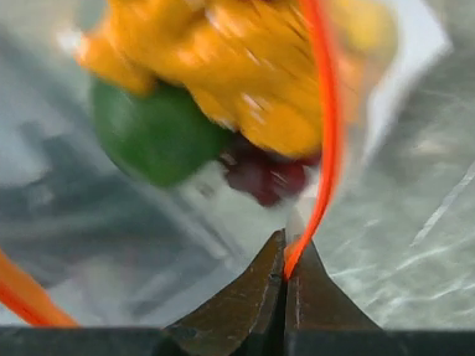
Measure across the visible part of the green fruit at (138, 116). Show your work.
Actual size ≈ 5.7 cm
Edge pixels: (100, 80), (196, 170)
Size in the image = sqrt((196 - 100)^2 + (170 - 80)^2) = 132 px
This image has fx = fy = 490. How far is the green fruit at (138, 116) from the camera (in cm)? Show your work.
Depth = focal length * actual size / size in the image = 490 * 5.7 / 132 = 21.2 cm
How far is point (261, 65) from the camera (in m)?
0.184
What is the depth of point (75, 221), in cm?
45.5
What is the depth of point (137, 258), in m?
0.466
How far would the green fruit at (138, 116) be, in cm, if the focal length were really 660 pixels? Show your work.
Depth = focal length * actual size / size in the image = 660 * 5.7 / 132 = 28.5 cm
